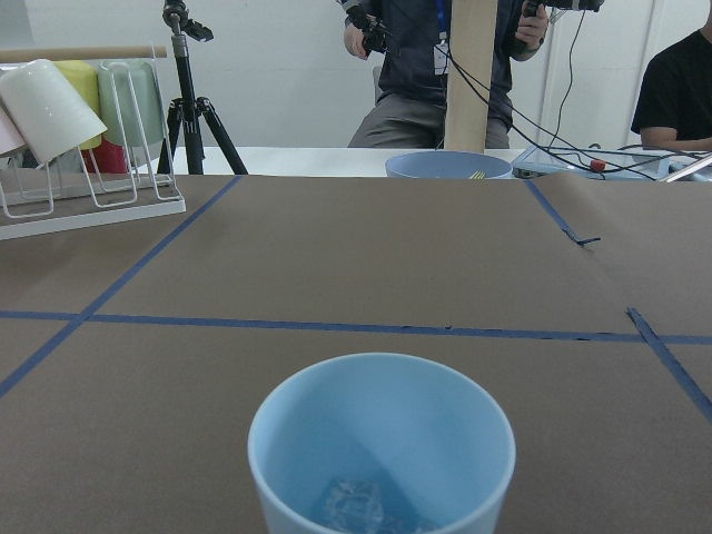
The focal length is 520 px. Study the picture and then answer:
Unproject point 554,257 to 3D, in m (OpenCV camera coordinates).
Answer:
(0.180, -0.011, 0.471)

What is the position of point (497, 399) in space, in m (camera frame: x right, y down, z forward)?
(0.080, 0.074, 0.295)

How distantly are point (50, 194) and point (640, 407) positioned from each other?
58.0cm

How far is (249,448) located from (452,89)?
121.4 cm

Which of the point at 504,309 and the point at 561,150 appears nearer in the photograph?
the point at 504,309

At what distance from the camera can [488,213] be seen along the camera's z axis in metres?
0.58

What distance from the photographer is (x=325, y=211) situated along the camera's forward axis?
23.31 inches

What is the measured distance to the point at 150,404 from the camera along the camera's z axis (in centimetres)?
29.4

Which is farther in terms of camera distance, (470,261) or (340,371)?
(470,261)

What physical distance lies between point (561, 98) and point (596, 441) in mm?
2510

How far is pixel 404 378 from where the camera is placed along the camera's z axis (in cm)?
18.6

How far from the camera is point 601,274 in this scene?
17.29 inches

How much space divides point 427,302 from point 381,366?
21.7 cm

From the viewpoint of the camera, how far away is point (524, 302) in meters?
0.40

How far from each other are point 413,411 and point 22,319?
12.90 inches

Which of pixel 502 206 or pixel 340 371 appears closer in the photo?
pixel 340 371

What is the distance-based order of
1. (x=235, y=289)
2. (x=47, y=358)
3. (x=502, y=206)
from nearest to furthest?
(x=47, y=358), (x=235, y=289), (x=502, y=206)

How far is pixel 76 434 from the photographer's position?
0.893ft

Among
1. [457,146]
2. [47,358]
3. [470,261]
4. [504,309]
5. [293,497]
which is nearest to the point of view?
[293,497]

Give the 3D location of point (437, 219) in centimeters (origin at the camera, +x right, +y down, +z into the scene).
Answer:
(8.9, -5.5, 56.5)

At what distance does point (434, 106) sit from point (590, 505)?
57.06 inches

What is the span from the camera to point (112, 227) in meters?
0.55

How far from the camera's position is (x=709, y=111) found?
4.962 feet
